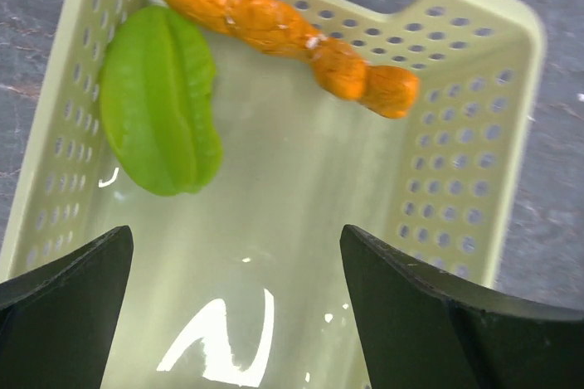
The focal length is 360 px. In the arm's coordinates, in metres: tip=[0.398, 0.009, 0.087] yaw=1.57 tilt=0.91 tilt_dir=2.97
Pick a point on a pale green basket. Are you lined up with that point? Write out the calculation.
Pale green basket: at (329, 167)
Spot straight below the gripper: (212, 223)
Error right in the picture ≈ 0.078 m
Error up in the picture ≈ 0.035 m
Picture right, in the arm's axes = (cos(yaw), sin(yaw)) = (cos(1.57), sin(1.57)) = (0.001, 1.000)
Picture up, in the arm's axes = (-sin(yaw), cos(yaw)) = (-1.000, 0.001)
Move = error right × picture right + error up × picture up = 0.078 × (0.001, 1.000) + 0.035 × (-1.000, 0.001) = (-0.035, 0.078) m
New position = tip + move = (0.398, 0.009) + (-0.035, 0.078) = (0.363, 0.087) m
Length of the move = √((-0.035)² + 0.078²) = 0.085 m
Lined up (within 0.02 m)? 0.085 ≥ 0.02, so no
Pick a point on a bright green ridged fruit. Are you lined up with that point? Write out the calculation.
Bright green ridged fruit: at (158, 70)
Spot straight below the gripper: (212, 223)
Error right in the picture ≈ -0.031 m
Error up in the picture ≈ 0.074 m
Picture right, in the arm's axes = (cos(yaw), sin(yaw)) = (cos(1.57), sin(1.57)) = (0.001, 1.000)
Picture up, in the arm's axes = (-sin(yaw), cos(yaw)) = (-1.000, 0.001)
Move = error right × picture right + error up × picture up = -0.031 × (0.001, 1.000) + 0.074 × (-1.000, 0.001) = (-0.074, -0.031) m
New position = tip + move = (0.398, 0.009) + (-0.074, -0.031) = (0.324, -0.022) m
Length of the move = √((-0.074)² + (-0.031)²) = 0.080 m
Lined up (within 0.02 m)? 0.080 ≥ 0.02, so no
